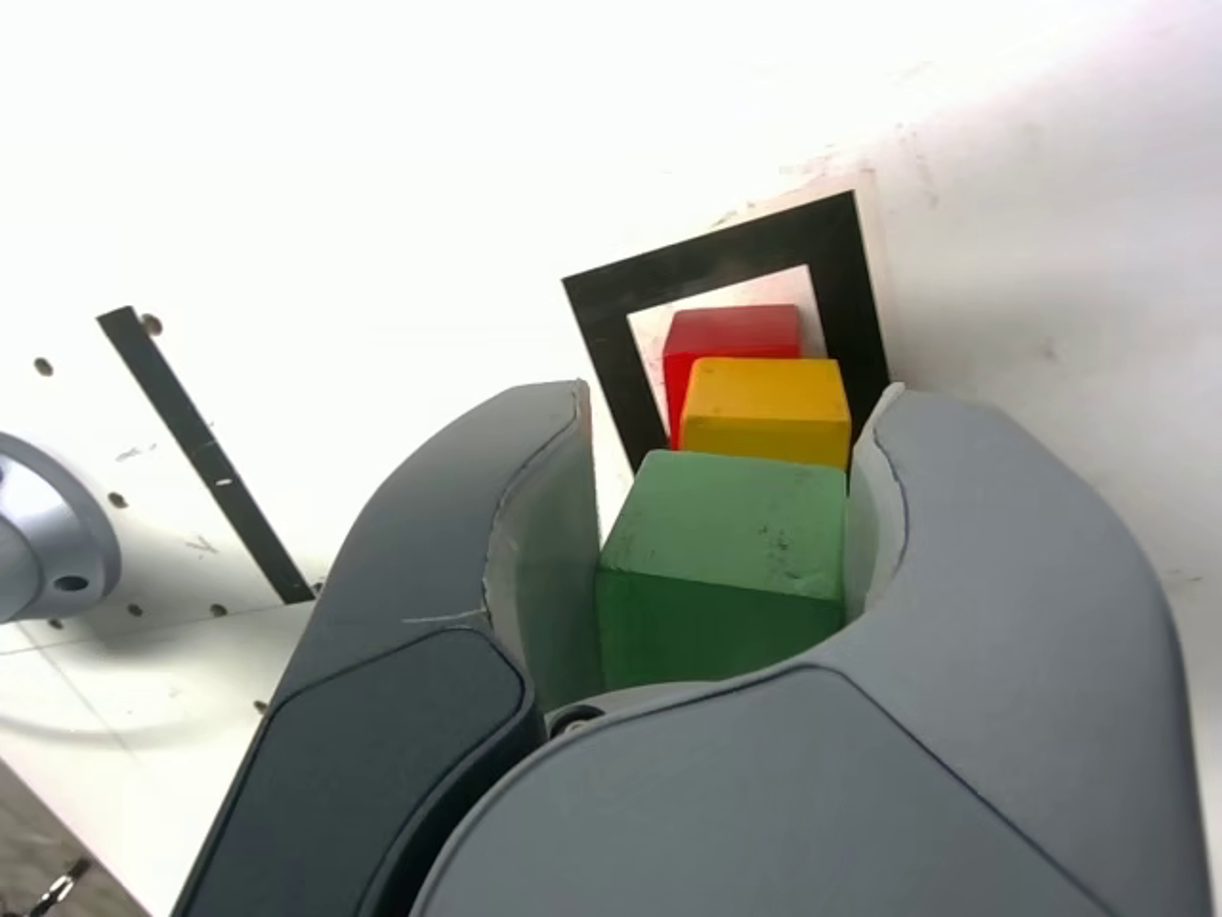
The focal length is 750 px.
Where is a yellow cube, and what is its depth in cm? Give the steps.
Position in the image: (778, 425)
Opposite edges: (688, 396), (847, 415)
Span in the image = √((847 − 688)² + (415 − 396)²) = 160 px
Actual span ≈ 3.9 cm
Depth = focal length × actual span ÷ span in the image = 750 × 3.9 ÷ 160 = 18.3 cm
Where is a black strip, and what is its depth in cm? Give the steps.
Position in the image: (146, 363)
Opposite edges: (113, 312), (300, 600)
Span in the image = √((300 − 113)² + (600 − 312)²) = 343 px
Actual span ≈ 14.8 cm
Depth = focal length × actual span ÷ span in the image = 750 × 14.8 ÷ 343 = 32.4 cm
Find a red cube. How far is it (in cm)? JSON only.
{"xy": [736, 329], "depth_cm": 23.0}
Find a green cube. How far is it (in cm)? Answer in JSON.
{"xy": [718, 583], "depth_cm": 11.4}
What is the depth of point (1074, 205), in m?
0.216
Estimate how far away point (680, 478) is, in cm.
13.6
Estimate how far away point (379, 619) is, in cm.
7.7
